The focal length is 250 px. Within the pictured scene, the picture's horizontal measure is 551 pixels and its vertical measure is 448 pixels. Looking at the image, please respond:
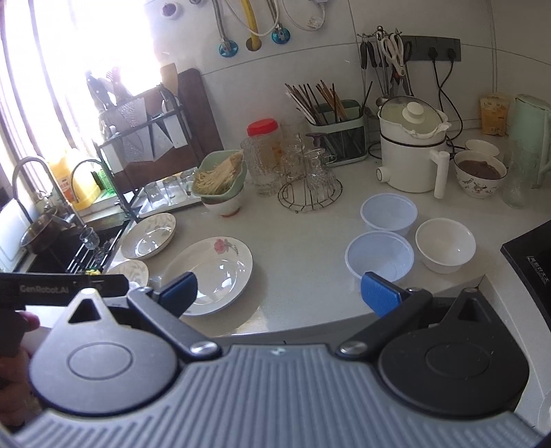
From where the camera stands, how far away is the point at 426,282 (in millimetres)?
373

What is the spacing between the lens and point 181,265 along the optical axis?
1.708 ft

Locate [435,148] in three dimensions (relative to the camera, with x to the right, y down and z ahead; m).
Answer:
(0.352, -0.141, 0.480)

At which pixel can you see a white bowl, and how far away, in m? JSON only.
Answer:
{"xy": [445, 244], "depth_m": 0.417}

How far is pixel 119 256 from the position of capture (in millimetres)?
630

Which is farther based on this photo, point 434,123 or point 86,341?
point 434,123

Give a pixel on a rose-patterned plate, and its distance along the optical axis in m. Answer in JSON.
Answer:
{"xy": [210, 274], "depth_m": 0.502}

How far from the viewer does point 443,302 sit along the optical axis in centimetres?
7.8

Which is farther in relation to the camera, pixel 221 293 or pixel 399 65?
pixel 399 65

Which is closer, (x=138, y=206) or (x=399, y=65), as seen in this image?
(x=399, y=65)

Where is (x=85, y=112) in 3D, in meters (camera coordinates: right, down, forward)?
(-0.809, -0.411, 0.776)

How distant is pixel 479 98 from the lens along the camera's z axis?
0.70m

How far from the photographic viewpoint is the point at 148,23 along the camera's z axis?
1.788ft

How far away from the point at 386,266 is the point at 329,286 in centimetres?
11.2

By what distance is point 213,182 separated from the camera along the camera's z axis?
612 millimetres

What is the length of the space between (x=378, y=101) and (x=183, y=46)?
599 mm

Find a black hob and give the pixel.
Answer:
[532, 255]

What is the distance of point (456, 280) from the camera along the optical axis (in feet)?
1.16

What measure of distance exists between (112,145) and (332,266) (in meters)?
0.66

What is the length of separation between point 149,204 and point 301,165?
0.55 meters
